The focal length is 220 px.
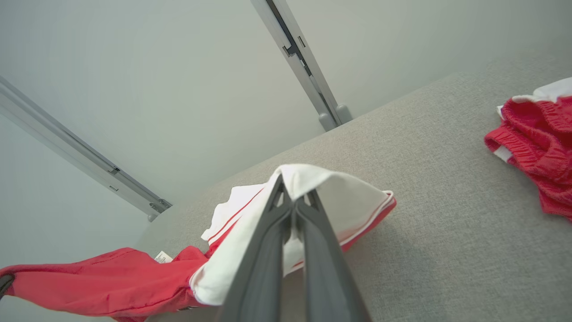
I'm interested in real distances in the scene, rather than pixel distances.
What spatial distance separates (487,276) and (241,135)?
2.724 feet

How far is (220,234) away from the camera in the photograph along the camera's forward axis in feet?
1.158

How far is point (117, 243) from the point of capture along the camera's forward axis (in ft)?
2.943

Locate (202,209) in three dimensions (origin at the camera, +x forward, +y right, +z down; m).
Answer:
(0.513, -0.193, 0.116)

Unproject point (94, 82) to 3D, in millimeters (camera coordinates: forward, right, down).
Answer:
(796, -714, -289)

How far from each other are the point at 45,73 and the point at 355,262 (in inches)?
47.48

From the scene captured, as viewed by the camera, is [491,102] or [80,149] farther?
[80,149]

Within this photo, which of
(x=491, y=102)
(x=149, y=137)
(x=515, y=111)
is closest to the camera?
(x=515, y=111)

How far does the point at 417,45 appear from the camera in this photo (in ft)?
2.094

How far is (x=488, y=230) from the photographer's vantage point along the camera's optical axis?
19.0cm

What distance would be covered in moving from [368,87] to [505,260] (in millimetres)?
660

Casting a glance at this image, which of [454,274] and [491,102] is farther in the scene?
[491,102]

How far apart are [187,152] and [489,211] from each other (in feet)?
3.293

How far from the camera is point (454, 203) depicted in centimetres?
22.1

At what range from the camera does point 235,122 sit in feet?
2.835

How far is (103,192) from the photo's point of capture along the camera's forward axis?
933mm

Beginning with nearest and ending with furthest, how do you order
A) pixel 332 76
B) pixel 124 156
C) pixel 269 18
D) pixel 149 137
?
pixel 269 18 < pixel 332 76 < pixel 149 137 < pixel 124 156

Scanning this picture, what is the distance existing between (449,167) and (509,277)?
122 mm

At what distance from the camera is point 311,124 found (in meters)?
0.849

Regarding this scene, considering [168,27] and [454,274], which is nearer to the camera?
[454,274]

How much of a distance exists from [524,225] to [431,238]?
74 millimetres

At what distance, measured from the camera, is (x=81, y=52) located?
0.727 metres

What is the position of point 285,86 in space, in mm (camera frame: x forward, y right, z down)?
(762, 2, -255)
